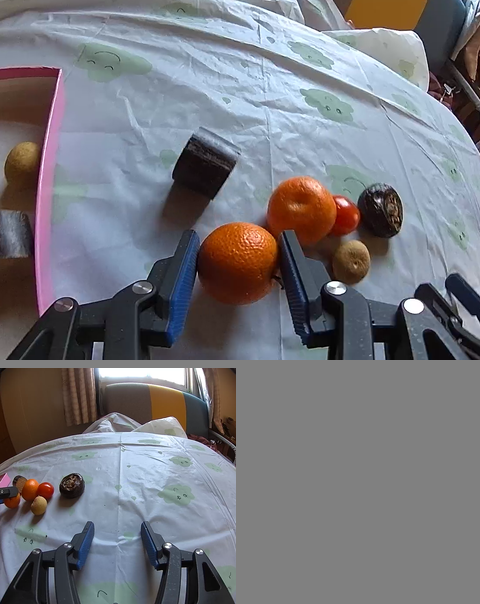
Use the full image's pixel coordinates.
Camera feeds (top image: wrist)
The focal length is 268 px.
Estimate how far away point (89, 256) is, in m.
0.114
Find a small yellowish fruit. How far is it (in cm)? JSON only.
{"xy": [22, 162], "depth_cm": 10.2}
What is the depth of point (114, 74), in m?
0.186
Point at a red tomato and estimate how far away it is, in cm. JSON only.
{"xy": [346, 215], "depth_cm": 16.0}
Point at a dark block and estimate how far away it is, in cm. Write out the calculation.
Position in the image: (206, 169)
Opposite edges: (182, 151), (228, 176)
Apparent size = √((228 - 182)² + (176 - 151)²) = 52 px
Real size ≈ 2.7 cm
Depth = focal length · real size / apparent size = 268 · 2.7 / 52 = 13.9 cm
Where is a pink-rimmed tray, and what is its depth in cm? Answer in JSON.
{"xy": [46, 210], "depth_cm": 10.4}
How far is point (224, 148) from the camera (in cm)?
14.3
